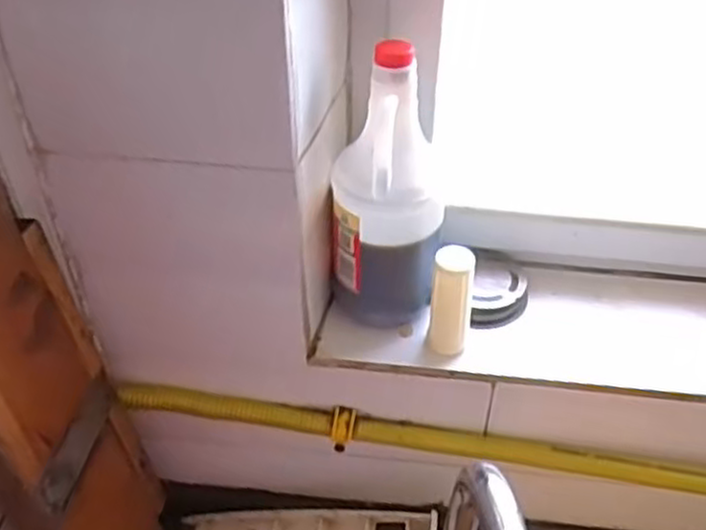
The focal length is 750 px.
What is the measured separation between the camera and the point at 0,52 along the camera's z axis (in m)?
0.449

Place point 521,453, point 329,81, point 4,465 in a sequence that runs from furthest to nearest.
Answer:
point 521,453
point 329,81
point 4,465

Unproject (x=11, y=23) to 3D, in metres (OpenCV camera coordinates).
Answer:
(-0.200, -0.142, 0.448)

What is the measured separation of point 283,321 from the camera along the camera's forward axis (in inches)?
26.43

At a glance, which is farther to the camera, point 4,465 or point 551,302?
point 551,302

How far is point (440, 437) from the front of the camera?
620 millimetres

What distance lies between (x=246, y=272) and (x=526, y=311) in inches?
9.48

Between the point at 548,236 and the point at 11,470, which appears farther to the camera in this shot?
the point at 548,236

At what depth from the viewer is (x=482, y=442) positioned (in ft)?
2.007

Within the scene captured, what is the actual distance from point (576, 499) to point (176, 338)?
1.305 feet

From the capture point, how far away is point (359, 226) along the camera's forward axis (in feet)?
1.776

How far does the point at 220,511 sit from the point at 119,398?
0.184 meters

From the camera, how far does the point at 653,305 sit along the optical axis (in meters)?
0.636

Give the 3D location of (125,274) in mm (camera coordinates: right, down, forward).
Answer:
(-175, 7, 587)

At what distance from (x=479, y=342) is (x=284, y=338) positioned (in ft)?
0.594

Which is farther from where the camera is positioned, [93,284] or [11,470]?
[93,284]

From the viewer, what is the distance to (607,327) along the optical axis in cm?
62.0

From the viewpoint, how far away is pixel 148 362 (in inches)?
24.68

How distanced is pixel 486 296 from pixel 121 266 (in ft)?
0.954

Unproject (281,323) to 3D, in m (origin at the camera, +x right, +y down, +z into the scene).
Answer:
(-0.064, 0.052, 0.672)

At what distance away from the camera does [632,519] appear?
68.3cm

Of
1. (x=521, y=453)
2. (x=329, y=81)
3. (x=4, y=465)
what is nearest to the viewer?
(x=4, y=465)

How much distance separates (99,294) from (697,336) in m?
0.484
